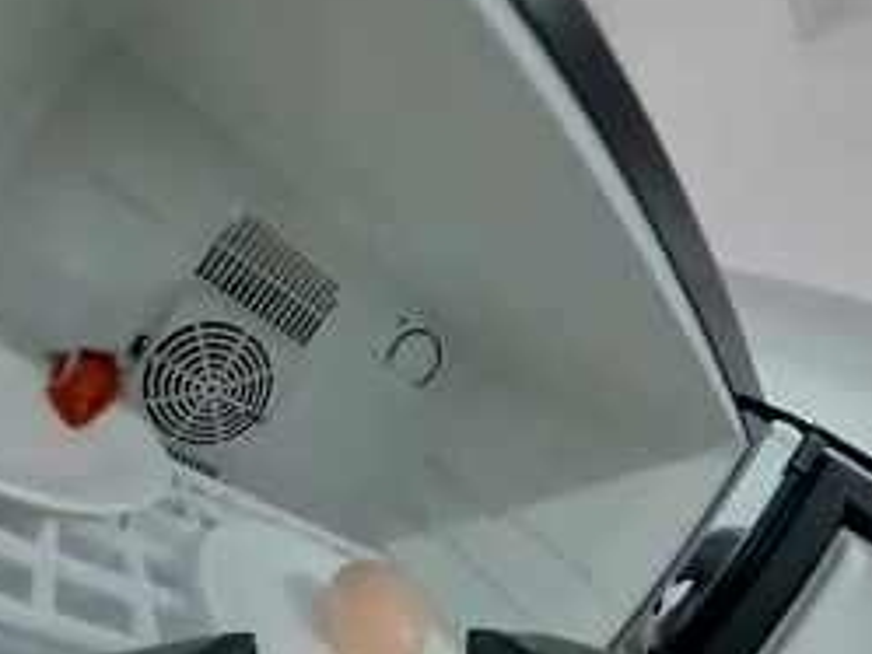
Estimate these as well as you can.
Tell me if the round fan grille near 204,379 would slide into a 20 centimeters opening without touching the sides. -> Yep
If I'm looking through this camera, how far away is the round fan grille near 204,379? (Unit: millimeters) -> 306
